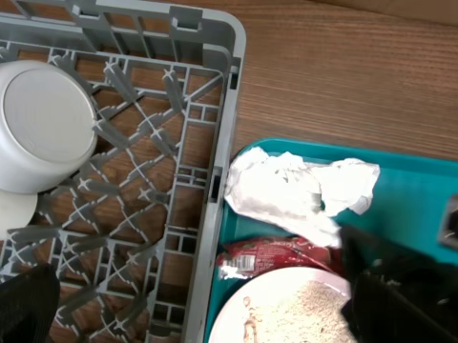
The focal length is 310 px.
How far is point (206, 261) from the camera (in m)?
0.238
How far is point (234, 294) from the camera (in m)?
0.310
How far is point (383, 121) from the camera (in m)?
0.356
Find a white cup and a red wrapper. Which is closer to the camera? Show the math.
White cup: at (19, 113), depth ≈ 23.6 cm
Red wrapper: at (255, 256), depth ≈ 31.8 cm
Depths: 23.6 < 31.8
Closer: white cup
